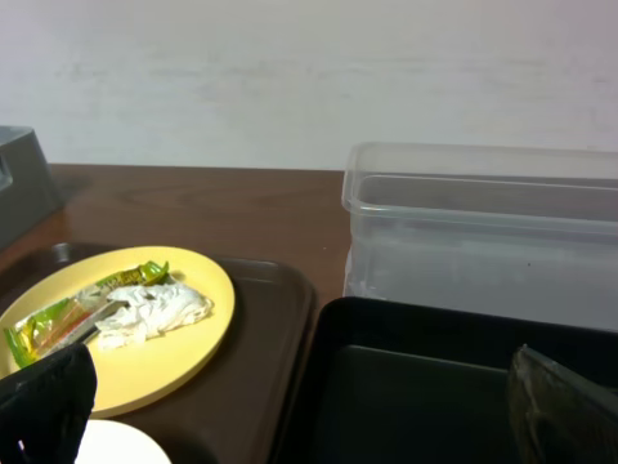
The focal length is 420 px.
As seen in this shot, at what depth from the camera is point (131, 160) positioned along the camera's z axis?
64.0 cm

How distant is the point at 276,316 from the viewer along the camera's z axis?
1.148 feet

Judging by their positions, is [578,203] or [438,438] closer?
[438,438]

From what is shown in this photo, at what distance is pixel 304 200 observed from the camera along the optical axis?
1.744 feet

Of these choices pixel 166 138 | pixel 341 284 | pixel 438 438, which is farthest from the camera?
pixel 166 138

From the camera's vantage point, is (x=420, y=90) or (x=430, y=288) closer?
(x=430, y=288)

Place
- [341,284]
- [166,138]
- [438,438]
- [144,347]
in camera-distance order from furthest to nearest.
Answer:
[166,138]
[341,284]
[144,347]
[438,438]

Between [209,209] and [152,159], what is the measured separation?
187mm

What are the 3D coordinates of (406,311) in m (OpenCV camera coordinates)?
(0.069, 0.056, 0.299)

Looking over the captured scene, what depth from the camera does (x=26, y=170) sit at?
478mm

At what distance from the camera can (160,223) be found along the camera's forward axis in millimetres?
490

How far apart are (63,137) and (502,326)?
0.656 meters

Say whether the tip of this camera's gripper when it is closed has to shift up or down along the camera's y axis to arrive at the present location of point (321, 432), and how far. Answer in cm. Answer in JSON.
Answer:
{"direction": "down", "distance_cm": 9.0}

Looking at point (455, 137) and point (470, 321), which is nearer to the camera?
point (470, 321)

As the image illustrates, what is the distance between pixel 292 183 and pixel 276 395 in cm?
33.9

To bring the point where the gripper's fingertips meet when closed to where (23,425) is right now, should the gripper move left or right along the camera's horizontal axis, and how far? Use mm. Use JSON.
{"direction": "left", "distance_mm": 49}

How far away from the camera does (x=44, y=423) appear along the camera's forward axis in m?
0.081

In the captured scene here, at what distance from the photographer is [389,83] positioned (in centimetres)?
54.1

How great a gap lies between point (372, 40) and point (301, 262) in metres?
0.297

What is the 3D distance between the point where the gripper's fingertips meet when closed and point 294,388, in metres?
0.208

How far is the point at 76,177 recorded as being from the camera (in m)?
0.610

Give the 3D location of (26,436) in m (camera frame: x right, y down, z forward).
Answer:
(-0.054, 0.039, 0.077)

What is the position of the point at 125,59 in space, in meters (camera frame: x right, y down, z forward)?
(-0.254, -0.237, 0.564)

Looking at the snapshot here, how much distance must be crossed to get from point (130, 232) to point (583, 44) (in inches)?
22.61

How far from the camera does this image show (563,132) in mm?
550

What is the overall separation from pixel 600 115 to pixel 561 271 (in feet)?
0.932

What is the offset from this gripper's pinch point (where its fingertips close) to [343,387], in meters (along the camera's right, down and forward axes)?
(0.027, 0.073, 0.194)
